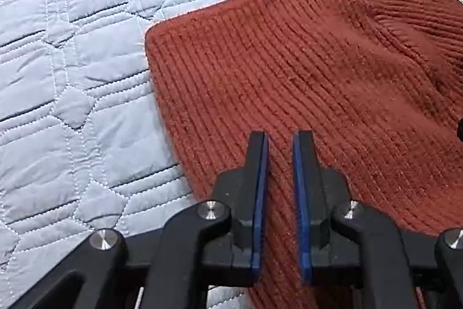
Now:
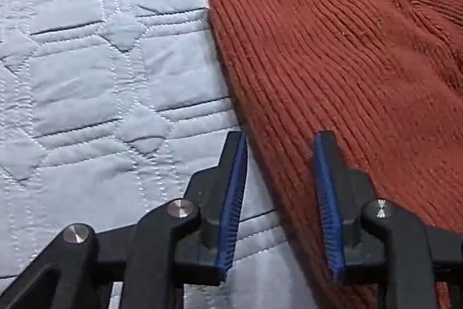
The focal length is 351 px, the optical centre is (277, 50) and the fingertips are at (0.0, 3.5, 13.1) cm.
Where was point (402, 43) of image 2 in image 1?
[361, 75]
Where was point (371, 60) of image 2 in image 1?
[322, 106]
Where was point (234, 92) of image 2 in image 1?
[179, 161]
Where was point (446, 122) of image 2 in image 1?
[420, 162]
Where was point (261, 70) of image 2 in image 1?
[196, 139]
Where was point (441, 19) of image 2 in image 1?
[412, 31]
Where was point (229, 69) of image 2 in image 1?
[170, 136]
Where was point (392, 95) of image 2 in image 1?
[349, 145]
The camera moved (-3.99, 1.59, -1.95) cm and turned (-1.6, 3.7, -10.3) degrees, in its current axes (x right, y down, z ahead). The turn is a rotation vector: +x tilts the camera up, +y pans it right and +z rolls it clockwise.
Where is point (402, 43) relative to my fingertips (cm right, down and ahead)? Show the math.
Match in image 1: (361, 75)
Lens distortion: small
Corrected for the turn = (361, 75) rotated by (1.6, -3.7, 10.3) degrees = (333, 77)
Parallax in x = 333 - 402 = -69 px
Pixels from centre = 333 - 277 = 56 px
Depth = (focal length · move right - pixels from centre · move ahead) / parallax = (351 · (-3.99) - 56 · (-1.95)) / (-69) = (-1400.49 - (-109.2)) / (-69) = -1291.29 / (-69) = 18.7 cm
Right of the camera ≈ 7.0 cm
Down from the camera ≈ -0.4 cm
Offset = (right, down, depth) - fingertips = (7.0, -0.4, 18.7) - (0.0, 3.5, 13.1) = (7.0, -3.9, 5.6) cm
Between the fingers? no
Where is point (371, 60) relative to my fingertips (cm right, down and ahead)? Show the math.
Match in image 1: (322, 106)
Lens distortion: small
Corrected for the turn = (322, 106) rotated by (1.6, -3.7, 10.3) degrees = (289, 101)
Parallax in x = 289 - 371 = -82 px
Pixels from centre = 289 - 277 = 12 px
Depth = (focal length · move right - pixels from centre · move ahead) / parallax = (351 · (-3.99) - 12 · (-1.95)) / (-82) = (-1400.49 - (-23.4)) / (-82) = -1377.09 / (-82) = 16.8 cm
Right of the camera = (x - centre x) · depth / focal length = (371 - 277) · 16.8 / 351 = 4.5 cm
Down from the camera = (y - centre y) · depth / focal length = (60 - 50) · 16.8 / 351 = 0.5 cm
Offset = (right, down, depth) - fingertips = (4.5, 0.5, 16.8) - (0.0, 3.5, 13.1) = (4.5, -3.0, 3.7) cm
Between the fingers? no
